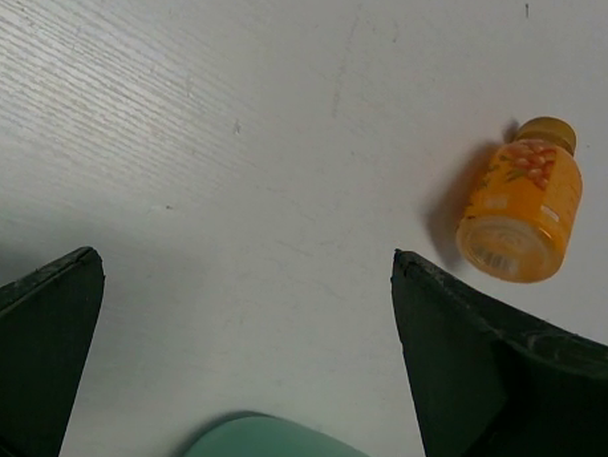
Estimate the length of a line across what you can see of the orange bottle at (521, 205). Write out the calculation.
Real size: about 11.6 cm
Opposite edges: (500, 278), (547, 117)
Apparent size = sqrt((547 - 500)^2 + (278 - 117)^2) = 168 px
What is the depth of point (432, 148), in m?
0.337
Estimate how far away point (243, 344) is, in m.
0.275
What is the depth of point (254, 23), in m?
0.254
